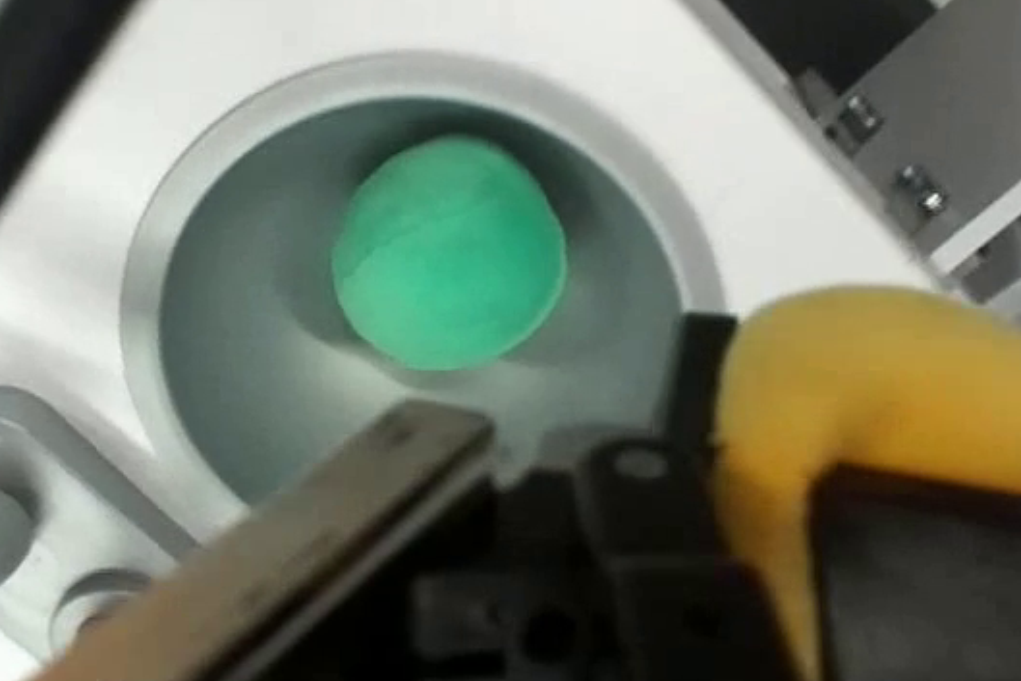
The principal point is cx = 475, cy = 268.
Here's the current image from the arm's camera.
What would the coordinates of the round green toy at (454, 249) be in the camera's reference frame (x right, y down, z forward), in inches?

(-0.2, -0.2, 14.9)

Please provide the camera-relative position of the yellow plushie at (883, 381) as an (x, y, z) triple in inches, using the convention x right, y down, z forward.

(1.6, 0.5, 5.6)

